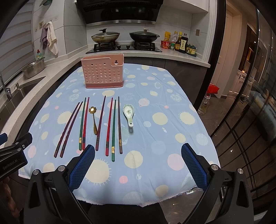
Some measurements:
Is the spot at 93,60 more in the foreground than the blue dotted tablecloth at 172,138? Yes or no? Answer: No
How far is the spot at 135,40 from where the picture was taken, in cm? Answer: 103.7 centimeters
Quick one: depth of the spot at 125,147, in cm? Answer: 26.7 centimeters
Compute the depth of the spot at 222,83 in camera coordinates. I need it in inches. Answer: 66.8 inches
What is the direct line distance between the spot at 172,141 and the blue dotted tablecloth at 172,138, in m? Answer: 0.013 meters
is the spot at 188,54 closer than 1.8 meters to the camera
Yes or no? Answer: Yes
